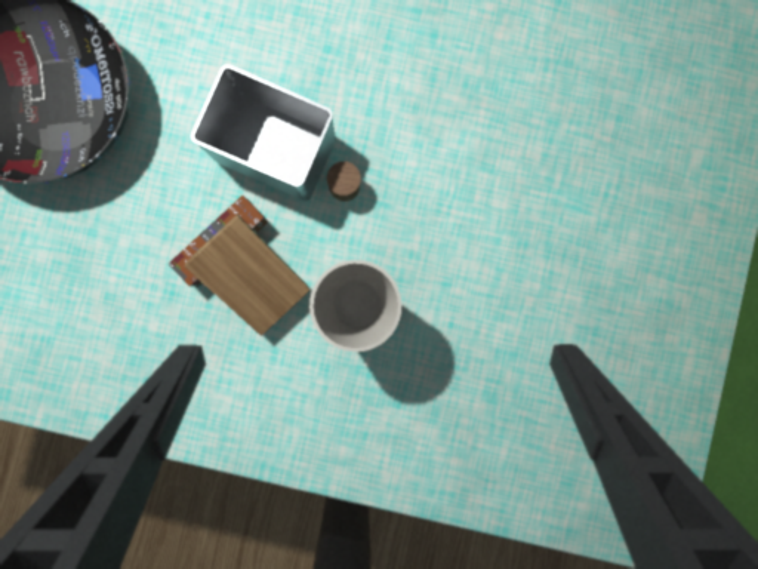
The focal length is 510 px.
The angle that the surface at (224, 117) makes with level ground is 89 degrees.
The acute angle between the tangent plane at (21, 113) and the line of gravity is 90 degrees.
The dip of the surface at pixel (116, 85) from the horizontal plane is 34 degrees.
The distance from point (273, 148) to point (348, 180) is 0.09 m.
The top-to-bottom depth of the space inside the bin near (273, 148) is 0.07 m.
